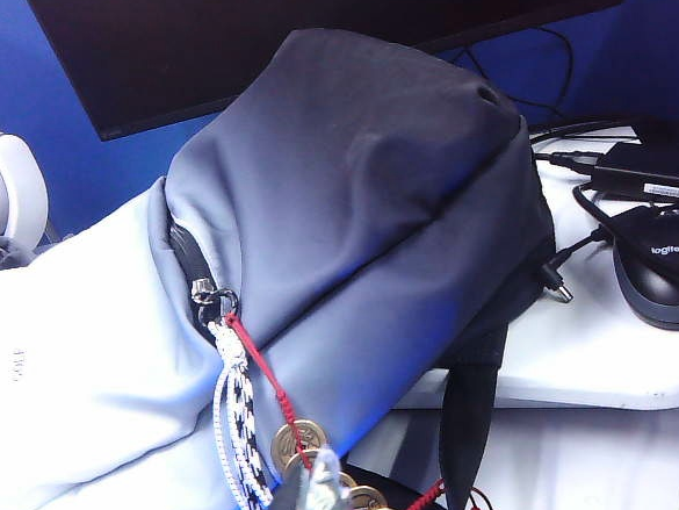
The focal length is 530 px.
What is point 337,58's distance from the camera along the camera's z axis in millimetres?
365

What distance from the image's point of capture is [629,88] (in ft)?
2.010

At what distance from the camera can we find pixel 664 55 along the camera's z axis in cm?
58.4

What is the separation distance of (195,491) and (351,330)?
0.343ft

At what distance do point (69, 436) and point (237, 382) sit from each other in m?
0.121

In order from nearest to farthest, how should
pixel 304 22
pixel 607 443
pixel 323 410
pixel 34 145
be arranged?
pixel 323 410 → pixel 607 443 → pixel 304 22 → pixel 34 145

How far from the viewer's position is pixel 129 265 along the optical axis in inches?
14.02

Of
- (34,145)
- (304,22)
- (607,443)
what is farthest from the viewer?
(34,145)

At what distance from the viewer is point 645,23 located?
0.575 m

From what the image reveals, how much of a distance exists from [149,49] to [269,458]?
1.740 feet

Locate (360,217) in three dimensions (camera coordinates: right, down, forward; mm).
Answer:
(10, -18, 257)

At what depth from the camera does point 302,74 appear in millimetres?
376

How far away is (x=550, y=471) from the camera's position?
284 millimetres

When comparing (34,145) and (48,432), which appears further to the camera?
(34,145)

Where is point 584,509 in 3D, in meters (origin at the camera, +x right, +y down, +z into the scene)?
(0.122, 0.127, 0.259)

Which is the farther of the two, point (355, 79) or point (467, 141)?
point (355, 79)

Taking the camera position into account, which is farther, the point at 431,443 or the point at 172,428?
the point at 431,443

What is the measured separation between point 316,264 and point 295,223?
3.0 cm

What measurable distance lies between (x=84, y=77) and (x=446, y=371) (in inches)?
23.15

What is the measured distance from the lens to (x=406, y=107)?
0.272m

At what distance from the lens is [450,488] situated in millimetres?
209

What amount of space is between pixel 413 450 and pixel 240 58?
448mm

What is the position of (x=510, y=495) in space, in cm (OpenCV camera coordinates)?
(9.1, 12.8, 27.9)
